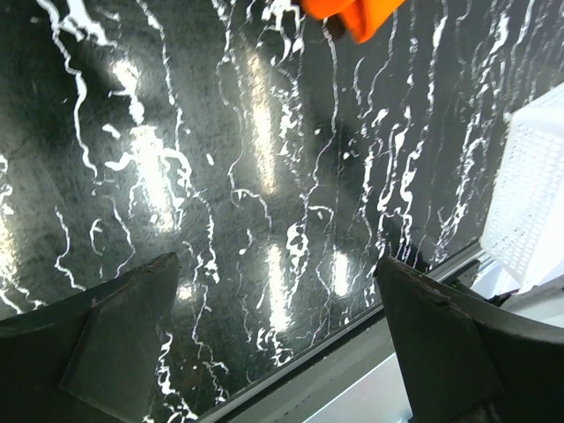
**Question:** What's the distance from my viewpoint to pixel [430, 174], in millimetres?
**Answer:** Roughly 443 millimetres.

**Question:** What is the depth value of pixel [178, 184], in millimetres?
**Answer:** The depth is 249 millimetres.

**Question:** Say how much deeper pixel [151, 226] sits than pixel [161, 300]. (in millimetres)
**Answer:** Pixel [151, 226] sits 125 millimetres further back.

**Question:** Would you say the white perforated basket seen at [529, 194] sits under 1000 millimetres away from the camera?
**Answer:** yes

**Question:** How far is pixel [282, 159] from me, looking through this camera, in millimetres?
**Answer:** 295 millimetres from the camera.

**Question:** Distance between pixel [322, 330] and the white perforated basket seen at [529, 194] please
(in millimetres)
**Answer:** Straight line: 388 millimetres.

